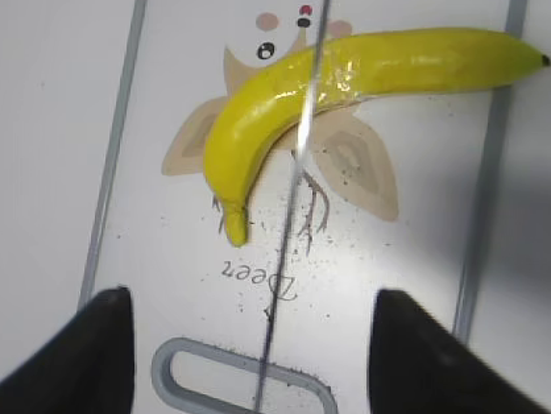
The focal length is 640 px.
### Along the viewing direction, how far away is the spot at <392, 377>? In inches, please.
approx. 4.2 in

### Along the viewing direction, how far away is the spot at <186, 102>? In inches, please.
approx. 15.0 in

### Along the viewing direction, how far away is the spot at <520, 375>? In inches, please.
approx. 13.4 in

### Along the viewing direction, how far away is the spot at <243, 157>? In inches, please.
approx. 13.5 in

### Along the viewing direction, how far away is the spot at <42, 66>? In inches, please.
approx. 16.2 in

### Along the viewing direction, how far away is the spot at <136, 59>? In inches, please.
approx. 15.4 in

